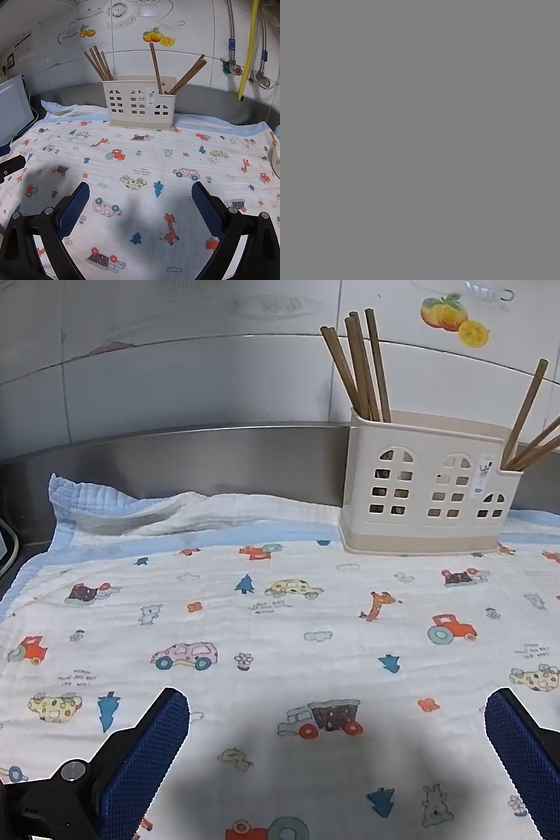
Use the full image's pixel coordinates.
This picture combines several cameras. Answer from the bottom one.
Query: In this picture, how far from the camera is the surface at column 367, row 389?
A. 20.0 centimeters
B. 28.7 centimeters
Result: B
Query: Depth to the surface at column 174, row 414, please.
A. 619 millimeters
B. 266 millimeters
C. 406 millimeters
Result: C
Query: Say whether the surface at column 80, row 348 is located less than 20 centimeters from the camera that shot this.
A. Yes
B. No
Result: B
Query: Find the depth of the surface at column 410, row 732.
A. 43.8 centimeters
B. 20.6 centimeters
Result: B
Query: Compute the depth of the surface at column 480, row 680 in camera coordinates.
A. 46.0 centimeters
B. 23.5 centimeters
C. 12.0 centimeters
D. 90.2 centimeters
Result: B
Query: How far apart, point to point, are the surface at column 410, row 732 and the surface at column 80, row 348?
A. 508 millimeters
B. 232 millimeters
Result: A
